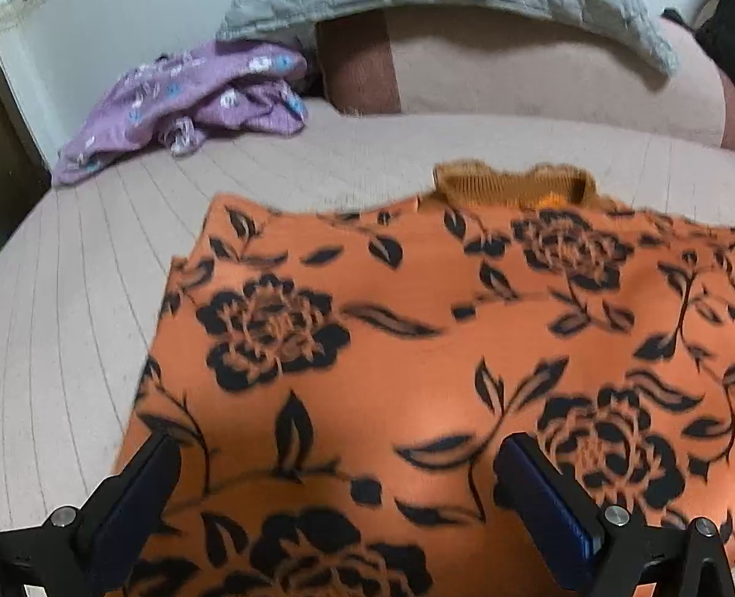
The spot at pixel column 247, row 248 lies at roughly 21 cm from the camera.
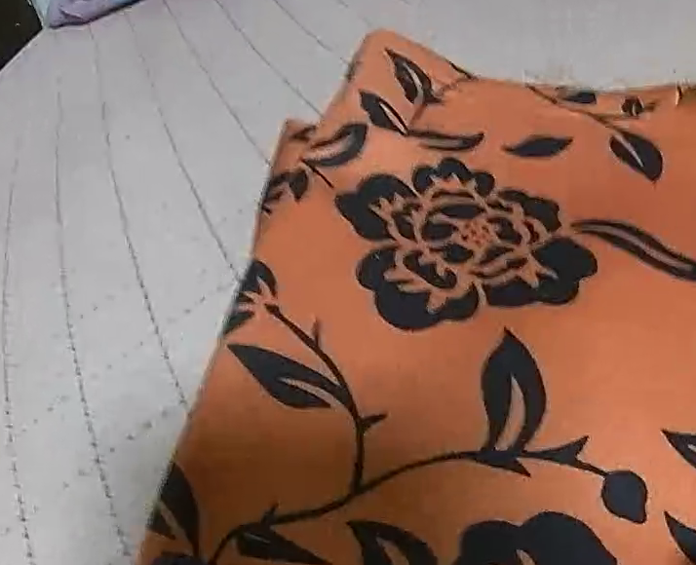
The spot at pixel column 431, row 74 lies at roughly 22 cm from the camera.
